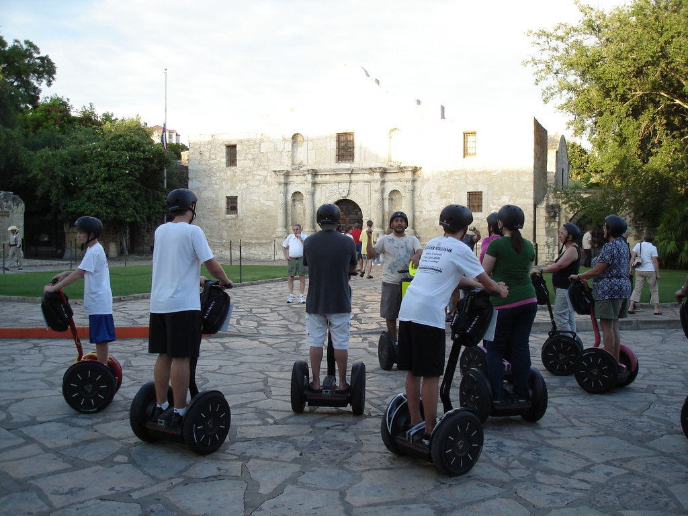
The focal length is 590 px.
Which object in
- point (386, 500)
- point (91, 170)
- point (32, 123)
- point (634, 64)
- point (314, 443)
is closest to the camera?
point (386, 500)

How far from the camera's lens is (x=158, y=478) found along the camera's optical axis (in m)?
3.85

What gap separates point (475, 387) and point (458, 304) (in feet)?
3.62

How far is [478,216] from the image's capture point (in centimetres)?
2827

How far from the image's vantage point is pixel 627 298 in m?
6.14

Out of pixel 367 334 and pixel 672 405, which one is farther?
pixel 367 334

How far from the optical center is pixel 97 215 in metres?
28.4

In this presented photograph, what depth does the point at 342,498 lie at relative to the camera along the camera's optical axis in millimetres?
3586

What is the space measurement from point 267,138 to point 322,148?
3375mm

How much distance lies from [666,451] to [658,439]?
0.27 metres

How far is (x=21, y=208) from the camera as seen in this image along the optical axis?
25297mm

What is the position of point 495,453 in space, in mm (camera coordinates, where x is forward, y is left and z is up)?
(4383, -1121, -1444)

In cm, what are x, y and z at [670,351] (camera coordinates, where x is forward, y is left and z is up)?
(823, -453, -129)

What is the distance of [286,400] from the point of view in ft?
18.9

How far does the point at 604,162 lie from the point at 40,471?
24832 millimetres

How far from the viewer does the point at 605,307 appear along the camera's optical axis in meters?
6.16

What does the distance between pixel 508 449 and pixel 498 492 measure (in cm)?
81

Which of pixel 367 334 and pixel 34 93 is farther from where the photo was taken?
pixel 34 93

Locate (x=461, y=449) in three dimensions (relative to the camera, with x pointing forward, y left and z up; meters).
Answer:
(3.87, -0.77, -1.25)

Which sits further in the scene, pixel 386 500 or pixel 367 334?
pixel 367 334

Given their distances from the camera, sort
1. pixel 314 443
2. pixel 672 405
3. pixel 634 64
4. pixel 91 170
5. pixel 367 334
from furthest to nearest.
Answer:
pixel 91 170 > pixel 634 64 > pixel 367 334 > pixel 672 405 > pixel 314 443

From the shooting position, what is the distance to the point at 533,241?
1120 inches

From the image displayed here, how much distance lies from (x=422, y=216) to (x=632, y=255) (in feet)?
58.2
